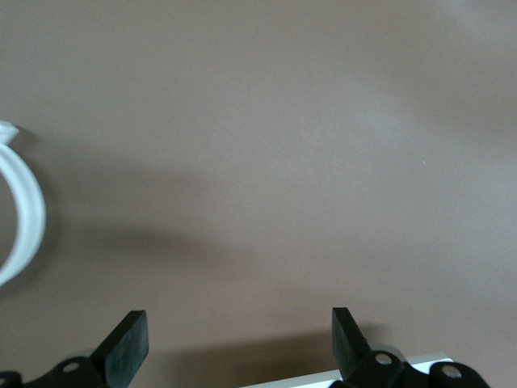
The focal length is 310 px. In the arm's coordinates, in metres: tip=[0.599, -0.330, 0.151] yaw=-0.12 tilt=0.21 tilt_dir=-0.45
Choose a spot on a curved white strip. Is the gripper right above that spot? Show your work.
Curved white strip: pixel (27, 211)
Going straight down, the gripper lands at: (220, 235)
Offset right in the picture: about -0.164 m
Offset up in the picture: about 0.038 m
Picture right, in the arm's axes = (cos(yaw), sin(yaw)) = (cos(-0.12), sin(-0.12)) = (0.993, -0.120)
Picture up, in the arm's axes = (-sin(yaw), cos(yaw)) = (0.120, 0.993)
Move = offset right * picture right + offset up * picture up = -0.164 * (0.993, -0.120) + 0.038 * (0.120, 0.993) = (-0.158, 0.057) m
Goal = tip + move = (0.599, -0.330) + (-0.158, 0.057) = (0.441, -0.273) m
Distance to move = sqrt((-0.158)^2 + 0.057^2) = 0.168 m
Lined up (within 0.02 m)? 0.168 >= 0.02, so no
